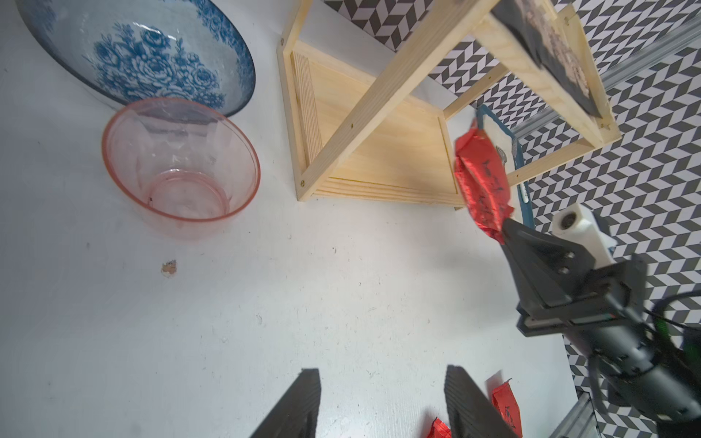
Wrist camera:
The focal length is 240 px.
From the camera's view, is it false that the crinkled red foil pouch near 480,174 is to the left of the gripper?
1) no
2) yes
2) yes
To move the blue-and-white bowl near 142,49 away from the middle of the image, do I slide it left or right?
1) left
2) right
1) left
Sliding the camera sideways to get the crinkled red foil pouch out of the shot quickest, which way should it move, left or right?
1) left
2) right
1) left
